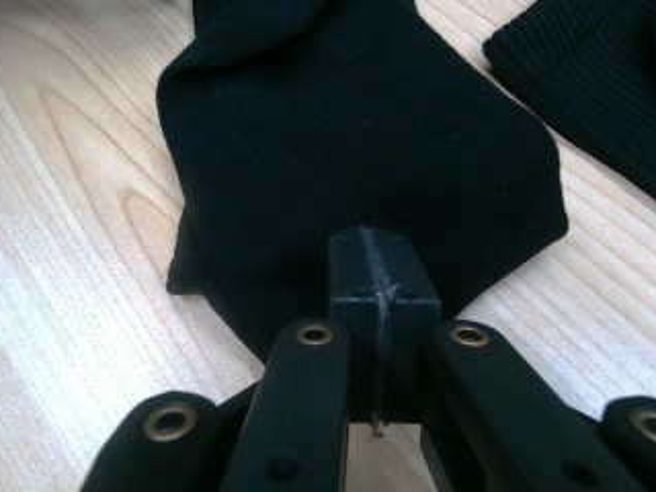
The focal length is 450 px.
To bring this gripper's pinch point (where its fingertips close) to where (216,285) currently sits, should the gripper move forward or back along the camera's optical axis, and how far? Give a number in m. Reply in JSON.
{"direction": "back", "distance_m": 0.019}

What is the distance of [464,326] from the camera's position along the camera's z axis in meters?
0.07

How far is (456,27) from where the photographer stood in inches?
5.90

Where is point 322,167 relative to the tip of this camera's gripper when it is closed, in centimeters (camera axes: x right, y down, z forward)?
(-0.8, -2.7, 0.4)

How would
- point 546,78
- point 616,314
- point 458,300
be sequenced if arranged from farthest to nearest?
1. point 546,78
2. point 616,314
3. point 458,300

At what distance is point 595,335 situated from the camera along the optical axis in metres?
0.11

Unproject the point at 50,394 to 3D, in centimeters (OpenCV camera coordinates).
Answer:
(-6.6, 3.5, 10.5)

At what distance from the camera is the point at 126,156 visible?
0.13 metres

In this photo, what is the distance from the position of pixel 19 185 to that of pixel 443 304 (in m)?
0.12

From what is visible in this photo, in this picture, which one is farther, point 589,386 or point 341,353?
point 589,386

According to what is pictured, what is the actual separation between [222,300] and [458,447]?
0.172 feet

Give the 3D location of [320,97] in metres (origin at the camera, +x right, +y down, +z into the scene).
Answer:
(-0.002, -0.039, 0.118)

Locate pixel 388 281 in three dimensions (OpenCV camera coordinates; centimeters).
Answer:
(1.1, 0.7, 8.2)

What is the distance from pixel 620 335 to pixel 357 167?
0.08 meters

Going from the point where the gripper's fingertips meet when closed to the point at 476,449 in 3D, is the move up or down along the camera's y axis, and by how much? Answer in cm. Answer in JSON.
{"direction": "down", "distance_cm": 1.9}

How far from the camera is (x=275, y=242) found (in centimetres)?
9.6

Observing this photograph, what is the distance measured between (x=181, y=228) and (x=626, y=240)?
0.12 meters

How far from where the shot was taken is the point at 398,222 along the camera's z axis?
10.0 centimetres

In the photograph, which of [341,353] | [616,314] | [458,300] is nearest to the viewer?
[341,353]

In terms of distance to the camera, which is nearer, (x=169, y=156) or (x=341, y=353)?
(x=341, y=353)

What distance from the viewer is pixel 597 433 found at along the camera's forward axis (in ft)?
0.19

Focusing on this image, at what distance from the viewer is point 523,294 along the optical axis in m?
0.11

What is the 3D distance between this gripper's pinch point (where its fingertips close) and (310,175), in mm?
27

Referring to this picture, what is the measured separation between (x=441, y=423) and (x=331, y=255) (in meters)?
0.04

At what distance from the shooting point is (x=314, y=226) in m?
0.10

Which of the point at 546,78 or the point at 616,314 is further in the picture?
the point at 546,78

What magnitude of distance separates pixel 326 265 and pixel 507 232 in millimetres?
40
